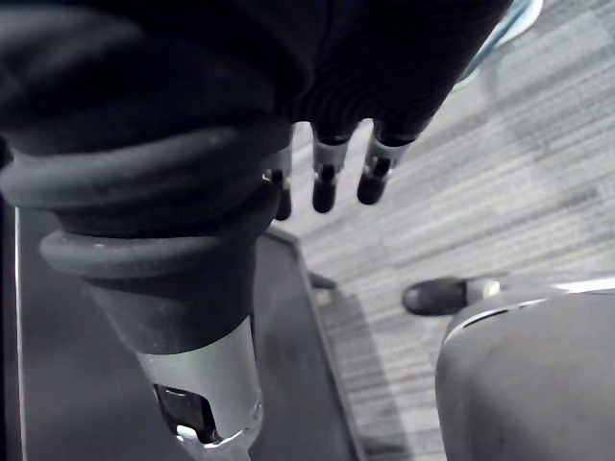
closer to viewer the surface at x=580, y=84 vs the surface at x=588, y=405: the surface at x=588, y=405
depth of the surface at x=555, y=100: 20.0 inches
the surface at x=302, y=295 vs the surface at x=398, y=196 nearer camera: the surface at x=302, y=295
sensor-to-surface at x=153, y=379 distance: 2.9 inches
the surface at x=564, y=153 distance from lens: 19.4 inches
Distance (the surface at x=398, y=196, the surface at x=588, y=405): 21.9 inches
